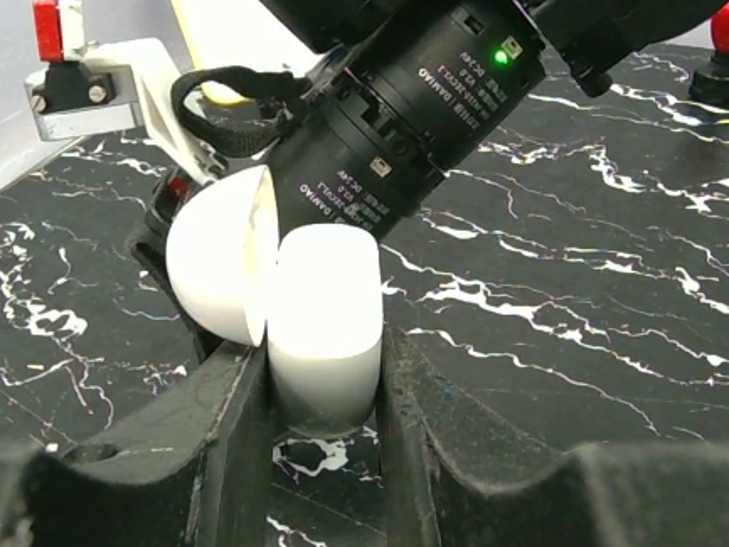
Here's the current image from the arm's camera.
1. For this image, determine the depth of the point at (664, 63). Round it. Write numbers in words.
sixty centimetres
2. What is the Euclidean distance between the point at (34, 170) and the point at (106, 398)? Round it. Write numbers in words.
twenty-nine centimetres
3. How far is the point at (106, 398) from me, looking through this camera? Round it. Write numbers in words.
thirty-six centimetres
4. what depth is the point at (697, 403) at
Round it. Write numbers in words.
thirty-two centimetres
